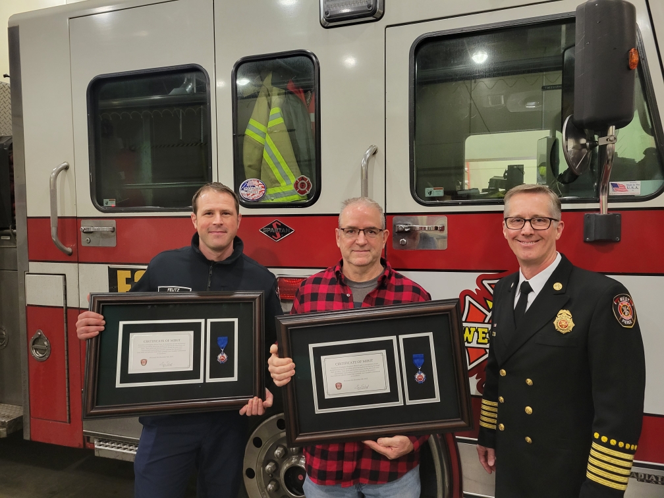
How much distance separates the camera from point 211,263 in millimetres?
2100

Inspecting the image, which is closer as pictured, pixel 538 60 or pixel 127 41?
pixel 538 60

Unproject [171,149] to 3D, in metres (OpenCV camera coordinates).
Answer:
(-0.94, -0.59, 2.69)

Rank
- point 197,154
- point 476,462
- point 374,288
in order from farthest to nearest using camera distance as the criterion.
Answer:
point 197,154
point 476,462
point 374,288

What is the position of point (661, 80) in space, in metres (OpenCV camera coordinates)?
(1.36, -0.70, 1.89)

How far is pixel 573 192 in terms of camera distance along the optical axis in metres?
2.04

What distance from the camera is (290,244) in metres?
2.41

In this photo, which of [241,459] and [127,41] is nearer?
[241,459]

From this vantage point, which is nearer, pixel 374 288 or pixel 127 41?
pixel 374 288

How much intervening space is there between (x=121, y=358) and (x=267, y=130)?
1.35 m

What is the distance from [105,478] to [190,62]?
3107mm

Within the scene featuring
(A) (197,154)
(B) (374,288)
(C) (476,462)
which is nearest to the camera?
(B) (374,288)

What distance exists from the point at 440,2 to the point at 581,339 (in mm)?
1625

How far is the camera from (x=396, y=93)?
2.22 m

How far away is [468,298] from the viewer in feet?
6.98

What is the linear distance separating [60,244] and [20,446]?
2.48 metres

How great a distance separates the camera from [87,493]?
3.31 meters

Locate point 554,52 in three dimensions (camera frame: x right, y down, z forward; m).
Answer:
(1.01, -0.89, 2.07)

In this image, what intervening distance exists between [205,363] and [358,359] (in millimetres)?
690

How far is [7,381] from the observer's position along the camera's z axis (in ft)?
11.1

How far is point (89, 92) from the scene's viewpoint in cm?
280

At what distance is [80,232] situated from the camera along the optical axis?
9.28 feet

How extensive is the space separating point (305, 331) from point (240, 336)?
42 centimetres
